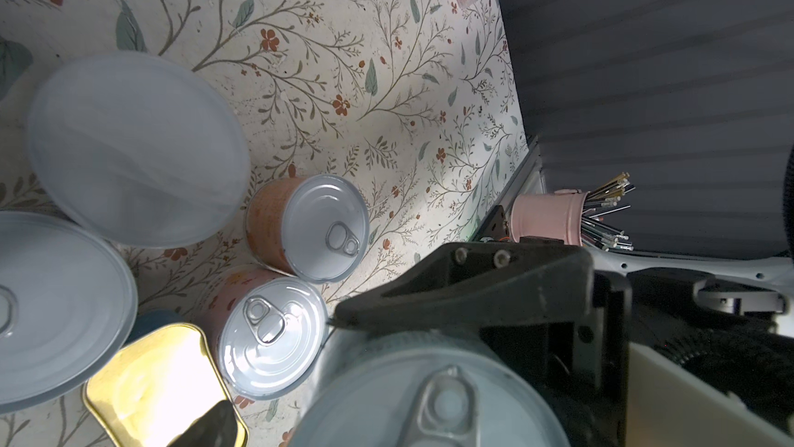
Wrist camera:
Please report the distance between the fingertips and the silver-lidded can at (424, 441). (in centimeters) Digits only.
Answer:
2.3
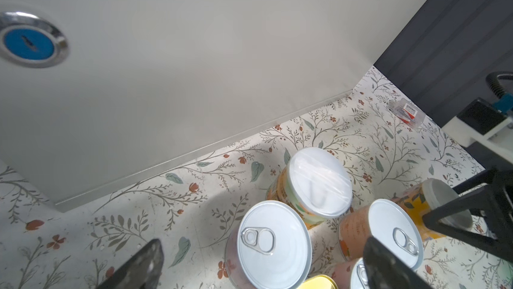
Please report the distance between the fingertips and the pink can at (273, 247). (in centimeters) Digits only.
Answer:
10.6
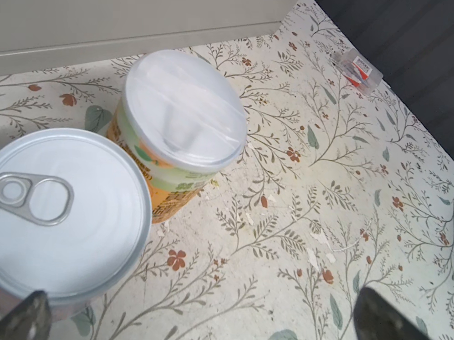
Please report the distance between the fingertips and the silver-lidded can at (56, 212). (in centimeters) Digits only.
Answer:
7.6
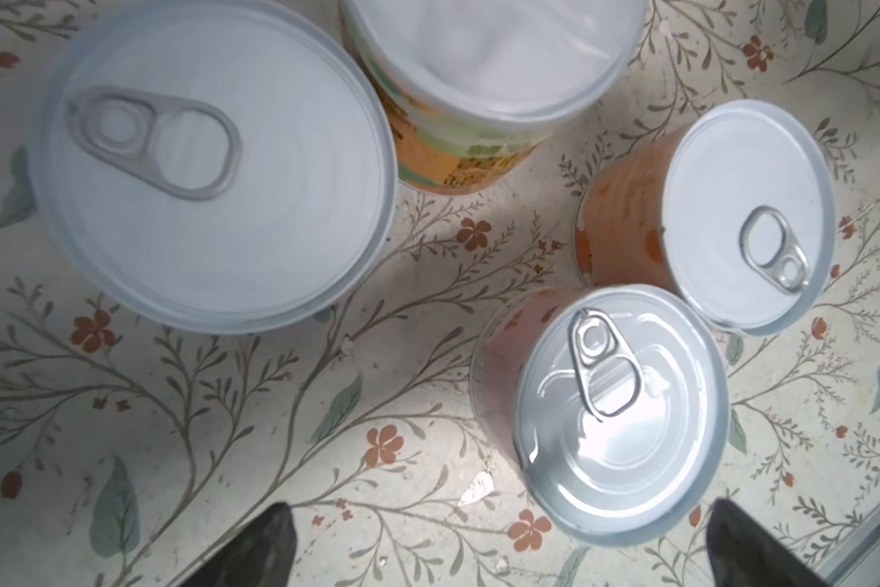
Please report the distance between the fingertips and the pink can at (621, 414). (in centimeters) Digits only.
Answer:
5.4
